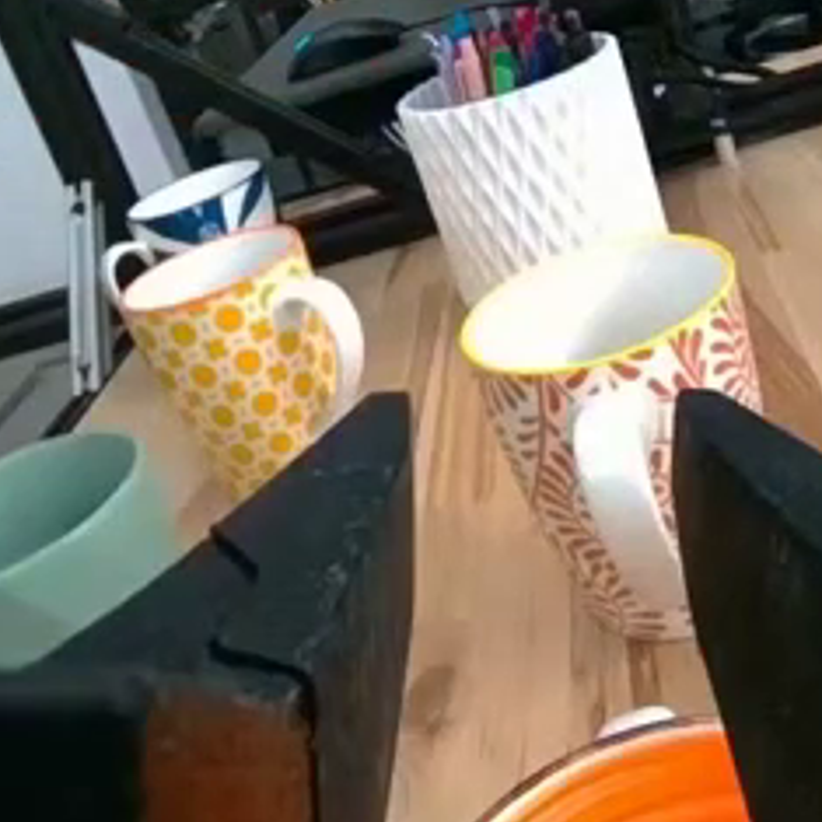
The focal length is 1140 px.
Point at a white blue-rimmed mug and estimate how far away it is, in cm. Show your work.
Location: (211, 204)
Edges: (107, 256), (269, 181)
Size in the image = √((269 - 107)² + (256 - 181)²) = 179 px
Real size ≈ 9.7 cm
Depth = focal length · real size / size in the image = 1140 · 9.7 / 179 = 61.8 cm
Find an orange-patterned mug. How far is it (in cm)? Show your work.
Location: (243, 327)
Edges: (173, 398), (342, 291)
Size in the image = √((342 - 173)² + (398 - 291)²) = 200 px
Real size ≈ 8.8 cm
Depth = focal length · real size / size in the image = 1140 · 8.8 / 200 = 50.2 cm
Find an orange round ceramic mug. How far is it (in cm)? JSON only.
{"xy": [641, 802], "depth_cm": 18.3}
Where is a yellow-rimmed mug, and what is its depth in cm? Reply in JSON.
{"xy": [624, 316], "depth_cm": 36.1}
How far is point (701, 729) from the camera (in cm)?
18.1
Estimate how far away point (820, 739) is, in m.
0.07
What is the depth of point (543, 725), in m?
0.34
